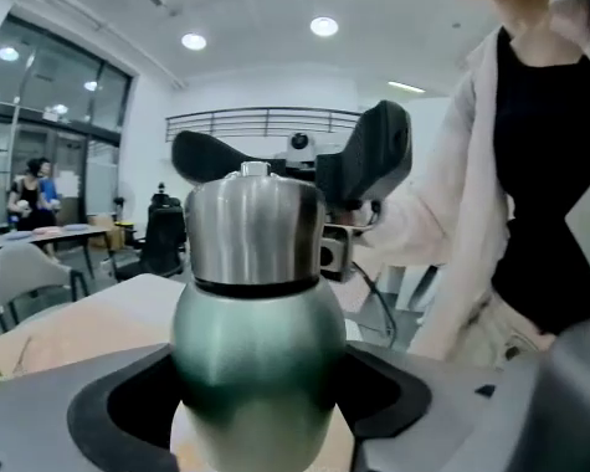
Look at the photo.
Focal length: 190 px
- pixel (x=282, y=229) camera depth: 3.1 inches.
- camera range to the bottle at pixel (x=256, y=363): 2.7 inches.
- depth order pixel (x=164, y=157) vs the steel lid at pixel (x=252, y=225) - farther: Pixel (x=164, y=157).
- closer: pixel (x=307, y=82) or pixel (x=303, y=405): Pixel (x=303, y=405).
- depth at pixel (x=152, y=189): 173.1 inches.
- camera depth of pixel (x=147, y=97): 139.1 inches.
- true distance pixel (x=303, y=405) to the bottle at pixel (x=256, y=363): 1.5 inches.
